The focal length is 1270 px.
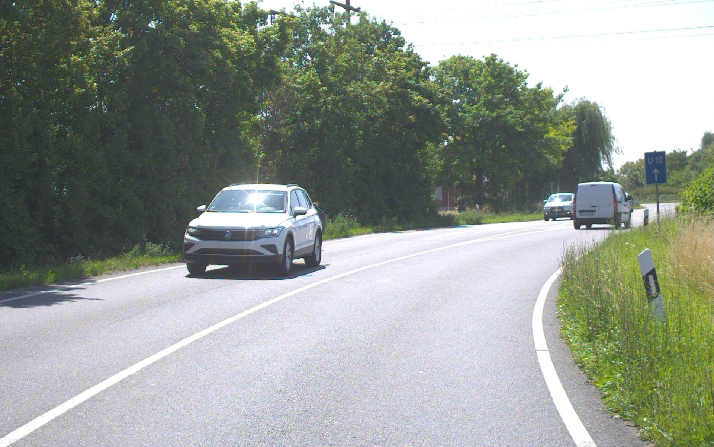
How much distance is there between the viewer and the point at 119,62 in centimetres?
2788

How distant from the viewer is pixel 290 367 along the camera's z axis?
37.4 ft

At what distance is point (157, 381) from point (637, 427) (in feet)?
13.1

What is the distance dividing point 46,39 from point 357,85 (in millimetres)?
24679

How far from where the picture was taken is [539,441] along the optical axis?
819 cm

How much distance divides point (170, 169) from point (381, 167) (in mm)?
21189

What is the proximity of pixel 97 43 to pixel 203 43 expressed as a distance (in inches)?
228

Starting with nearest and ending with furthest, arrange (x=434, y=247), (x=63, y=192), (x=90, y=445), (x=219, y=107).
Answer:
(x=90, y=445), (x=63, y=192), (x=434, y=247), (x=219, y=107)

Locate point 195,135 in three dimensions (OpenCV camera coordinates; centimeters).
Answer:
(-417, -215, 3330)

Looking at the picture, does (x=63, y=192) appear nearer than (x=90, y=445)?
No

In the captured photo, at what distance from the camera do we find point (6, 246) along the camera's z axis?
23.3 meters

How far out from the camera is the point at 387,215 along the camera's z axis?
51.6 metres

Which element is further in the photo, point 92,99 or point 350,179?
point 350,179

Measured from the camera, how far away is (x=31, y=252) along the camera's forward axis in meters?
23.6

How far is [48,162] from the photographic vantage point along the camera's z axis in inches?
1002

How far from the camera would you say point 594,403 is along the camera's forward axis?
9.57 meters

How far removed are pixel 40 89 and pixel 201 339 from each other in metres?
14.3

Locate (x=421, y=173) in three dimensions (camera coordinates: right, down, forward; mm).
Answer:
(3034, -2085, 58130)

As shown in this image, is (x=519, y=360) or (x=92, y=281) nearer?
(x=519, y=360)

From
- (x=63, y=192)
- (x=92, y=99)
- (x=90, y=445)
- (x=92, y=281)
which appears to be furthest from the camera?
(x=92, y=99)

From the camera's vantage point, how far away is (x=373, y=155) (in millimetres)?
51236

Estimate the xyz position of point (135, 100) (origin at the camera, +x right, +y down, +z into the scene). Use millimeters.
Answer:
(-5183, -2777, 30207)

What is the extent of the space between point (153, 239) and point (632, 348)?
70.1 feet
